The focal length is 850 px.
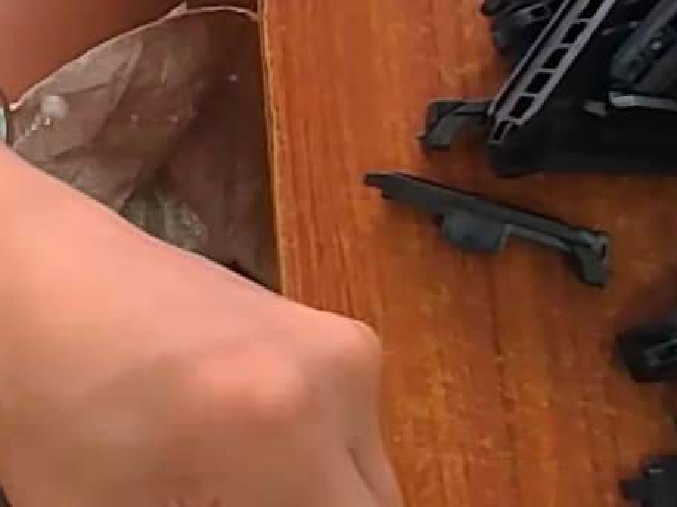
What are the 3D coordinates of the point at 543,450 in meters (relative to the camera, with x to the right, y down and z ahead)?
(0.060, 0.058, 0.252)

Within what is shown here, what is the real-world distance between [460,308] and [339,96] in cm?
7.9

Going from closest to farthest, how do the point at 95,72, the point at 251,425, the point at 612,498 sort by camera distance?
the point at 251,425, the point at 612,498, the point at 95,72

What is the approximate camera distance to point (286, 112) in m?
0.274

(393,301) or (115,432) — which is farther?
(393,301)

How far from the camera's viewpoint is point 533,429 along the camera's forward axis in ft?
0.831

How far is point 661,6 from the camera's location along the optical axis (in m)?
0.246

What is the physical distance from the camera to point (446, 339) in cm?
25.9

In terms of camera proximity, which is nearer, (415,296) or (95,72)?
(415,296)

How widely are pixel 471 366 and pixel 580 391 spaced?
0.033m

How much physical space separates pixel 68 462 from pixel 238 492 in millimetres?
31

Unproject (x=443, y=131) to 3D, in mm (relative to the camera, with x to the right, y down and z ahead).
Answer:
(32, -37, 259)

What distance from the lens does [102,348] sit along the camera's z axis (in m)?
0.144

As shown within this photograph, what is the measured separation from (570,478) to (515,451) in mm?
17

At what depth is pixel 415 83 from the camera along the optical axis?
11.02 inches

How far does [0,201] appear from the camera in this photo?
0.578ft

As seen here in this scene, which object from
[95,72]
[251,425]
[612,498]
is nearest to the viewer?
[251,425]

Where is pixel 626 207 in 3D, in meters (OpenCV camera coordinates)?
(0.091, -0.015, 0.271)

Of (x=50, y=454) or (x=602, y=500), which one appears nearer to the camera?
(x=50, y=454)

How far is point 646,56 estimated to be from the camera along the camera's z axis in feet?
0.831

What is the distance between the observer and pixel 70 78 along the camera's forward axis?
11.66 inches

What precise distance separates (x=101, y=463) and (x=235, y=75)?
259mm

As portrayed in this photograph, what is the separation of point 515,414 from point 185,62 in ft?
0.594
